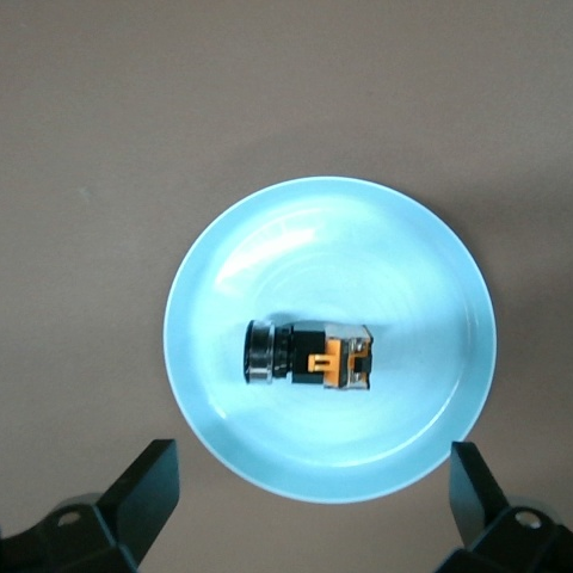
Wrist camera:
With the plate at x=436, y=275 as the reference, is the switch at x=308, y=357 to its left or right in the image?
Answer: left
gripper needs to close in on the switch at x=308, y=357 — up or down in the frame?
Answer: up
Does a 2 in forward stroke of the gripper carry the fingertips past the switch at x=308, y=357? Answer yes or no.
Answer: no
